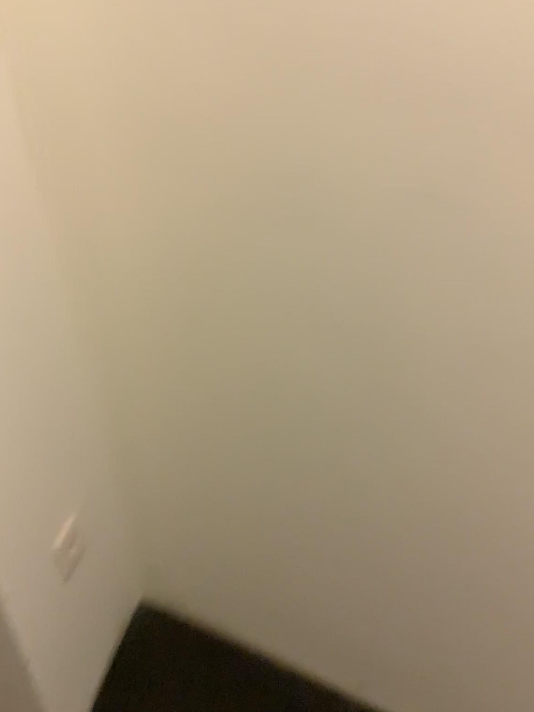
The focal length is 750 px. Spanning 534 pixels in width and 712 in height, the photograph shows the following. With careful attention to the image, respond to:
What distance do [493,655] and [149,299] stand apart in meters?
0.77

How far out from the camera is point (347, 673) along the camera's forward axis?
1392mm

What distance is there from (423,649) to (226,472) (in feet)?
1.44

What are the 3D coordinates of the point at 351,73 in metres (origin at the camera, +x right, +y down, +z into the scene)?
(0.09, -0.31, 0.81)

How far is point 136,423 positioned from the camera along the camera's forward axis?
1.39 metres

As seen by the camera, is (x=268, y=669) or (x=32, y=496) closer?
(x=32, y=496)

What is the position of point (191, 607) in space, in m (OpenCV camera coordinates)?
(-0.16, 0.53, 1.59)

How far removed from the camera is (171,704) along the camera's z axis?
147cm

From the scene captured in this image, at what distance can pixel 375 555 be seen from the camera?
3.90ft

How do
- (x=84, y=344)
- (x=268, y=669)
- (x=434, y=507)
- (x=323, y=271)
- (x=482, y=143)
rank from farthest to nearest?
(x=268, y=669)
(x=84, y=344)
(x=434, y=507)
(x=323, y=271)
(x=482, y=143)

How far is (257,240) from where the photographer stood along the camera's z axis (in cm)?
101

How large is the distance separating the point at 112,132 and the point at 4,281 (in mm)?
272

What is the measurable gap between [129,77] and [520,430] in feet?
2.24

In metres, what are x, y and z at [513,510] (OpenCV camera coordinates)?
(0.33, 0.21, 0.99)

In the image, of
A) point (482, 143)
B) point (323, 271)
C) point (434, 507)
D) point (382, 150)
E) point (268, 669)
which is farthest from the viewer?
point (268, 669)

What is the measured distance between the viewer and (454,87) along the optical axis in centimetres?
76

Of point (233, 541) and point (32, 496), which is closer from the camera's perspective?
point (32, 496)

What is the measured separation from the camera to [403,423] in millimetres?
1024

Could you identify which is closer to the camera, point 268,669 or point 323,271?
point 323,271

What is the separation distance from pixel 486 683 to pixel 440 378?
1.86 ft

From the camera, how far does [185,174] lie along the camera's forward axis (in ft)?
3.34

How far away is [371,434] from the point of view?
107 centimetres

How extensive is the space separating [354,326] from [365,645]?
65 cm
